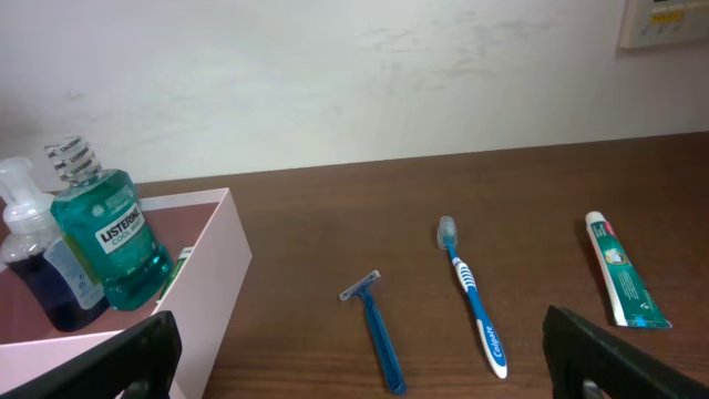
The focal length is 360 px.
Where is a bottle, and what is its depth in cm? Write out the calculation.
Pixel: (96, 212)
Edges: (60, 143), (150, 296)
Span in the image = √((150 − 60)² + (296 − 143)²) = 178 px
Real span ≈ 17.1 cm
Distance from the camera = focal length × real span / span in the image = 360 × 17.1 / 178 = 34.6 cm
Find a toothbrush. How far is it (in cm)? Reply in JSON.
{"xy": [447, 226], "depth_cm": 39.0}
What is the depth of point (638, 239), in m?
0.36
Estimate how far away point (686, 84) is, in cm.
53.6
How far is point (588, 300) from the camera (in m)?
0.30
